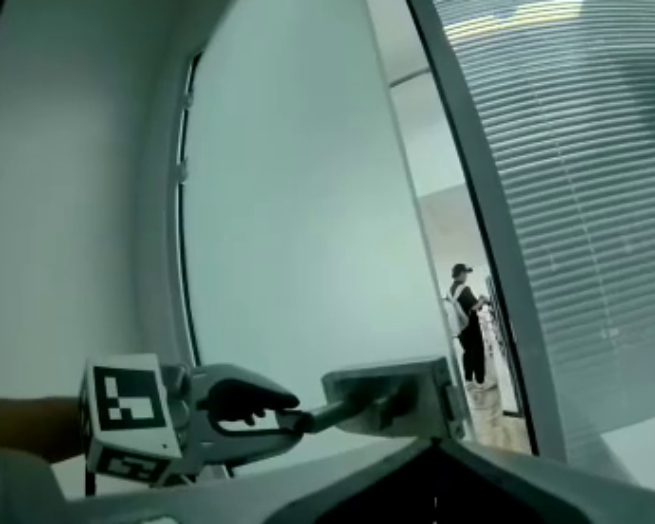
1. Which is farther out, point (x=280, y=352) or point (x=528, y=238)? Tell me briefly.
I'd go with point (x=280, y=352).
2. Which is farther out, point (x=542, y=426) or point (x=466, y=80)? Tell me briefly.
I'd go with point (x=466, y=80).
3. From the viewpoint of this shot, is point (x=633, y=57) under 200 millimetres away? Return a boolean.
false
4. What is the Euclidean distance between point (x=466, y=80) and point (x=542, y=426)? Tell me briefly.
The distance is about 776 millimetres.
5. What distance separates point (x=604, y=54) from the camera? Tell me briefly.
That's 386 millimetres.
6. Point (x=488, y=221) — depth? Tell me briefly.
Somewhere near 490 millimetres.
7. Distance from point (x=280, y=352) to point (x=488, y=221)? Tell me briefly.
560 millimetres or so.
